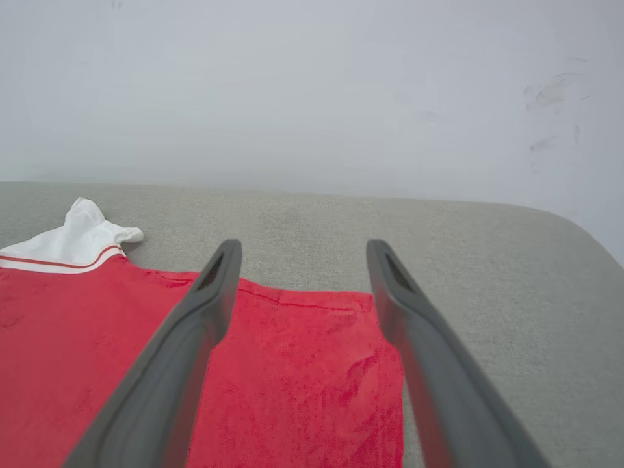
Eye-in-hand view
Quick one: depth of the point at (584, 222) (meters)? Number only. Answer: 0.651
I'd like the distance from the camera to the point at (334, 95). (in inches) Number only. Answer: 22.1
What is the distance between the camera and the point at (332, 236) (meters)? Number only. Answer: 0.379
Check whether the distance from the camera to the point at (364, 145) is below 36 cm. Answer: No.
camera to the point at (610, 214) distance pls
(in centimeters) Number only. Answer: 63.6
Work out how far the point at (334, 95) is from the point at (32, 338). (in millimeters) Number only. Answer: 533
